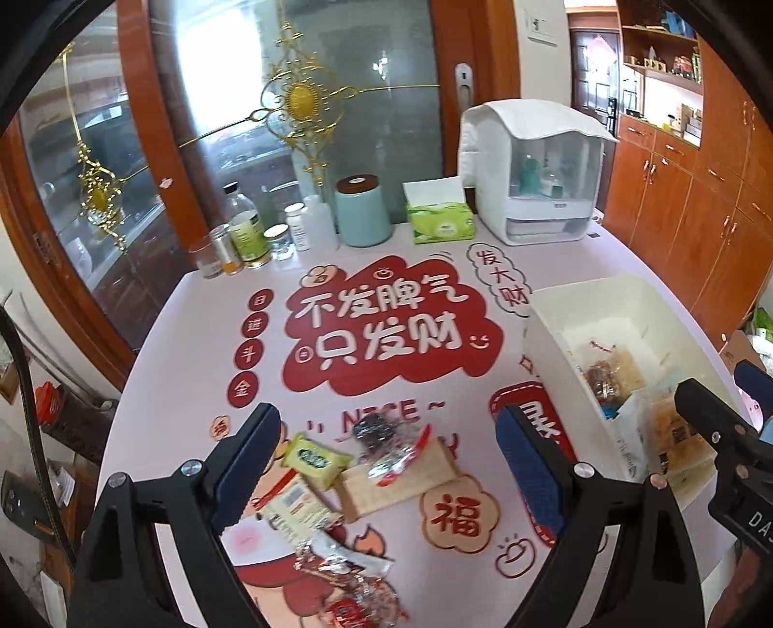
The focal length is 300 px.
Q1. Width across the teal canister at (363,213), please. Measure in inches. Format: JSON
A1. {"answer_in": 4.1}

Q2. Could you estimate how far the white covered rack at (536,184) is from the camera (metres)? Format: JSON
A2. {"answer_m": 0.458}

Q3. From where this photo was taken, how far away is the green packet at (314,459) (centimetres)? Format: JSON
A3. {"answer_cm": 29.2}

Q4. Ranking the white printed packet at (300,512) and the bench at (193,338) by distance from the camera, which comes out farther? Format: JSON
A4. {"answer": "bench"}

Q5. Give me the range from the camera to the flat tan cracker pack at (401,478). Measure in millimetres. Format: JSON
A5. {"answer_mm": 271}

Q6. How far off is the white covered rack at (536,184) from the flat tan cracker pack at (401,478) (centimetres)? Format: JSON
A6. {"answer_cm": 53.3}

